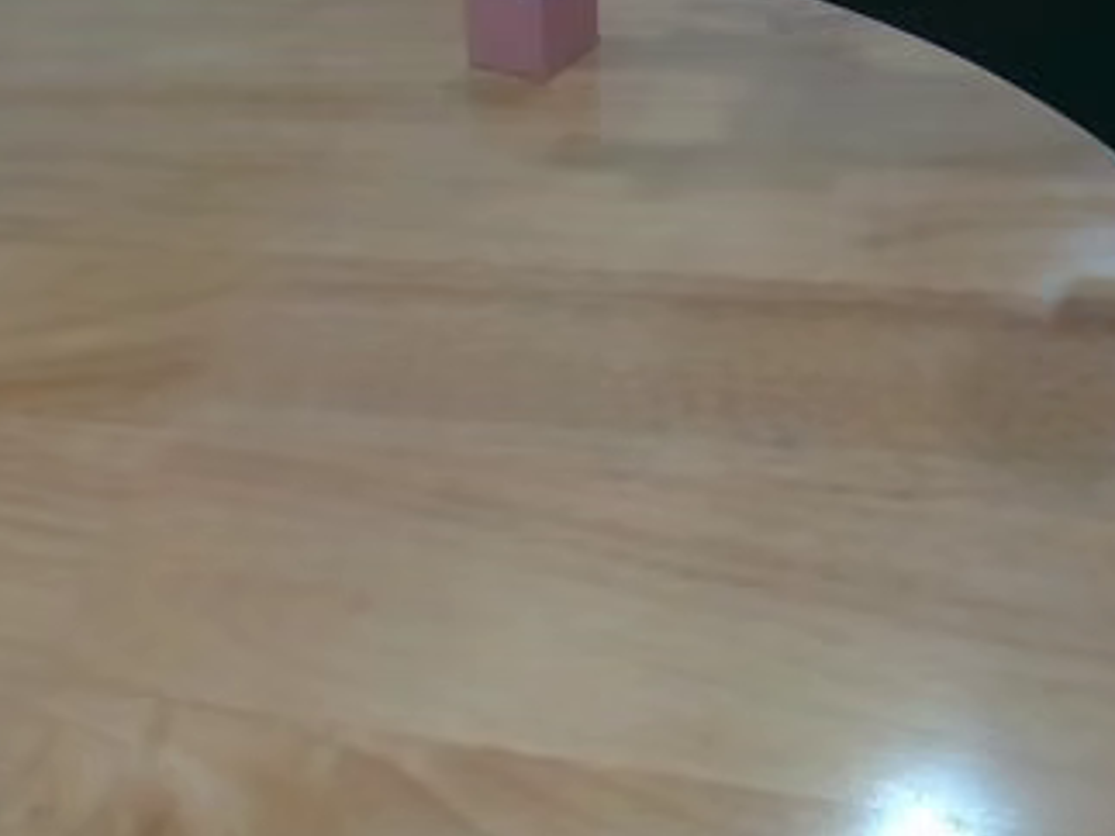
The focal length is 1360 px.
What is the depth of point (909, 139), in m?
0.369
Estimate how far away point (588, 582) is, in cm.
26.1
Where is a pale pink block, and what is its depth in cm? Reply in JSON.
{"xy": [529, 8], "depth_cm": 40.6}
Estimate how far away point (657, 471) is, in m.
0.282
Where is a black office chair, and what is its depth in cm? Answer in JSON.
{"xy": [1068, 15], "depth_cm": 111.2}
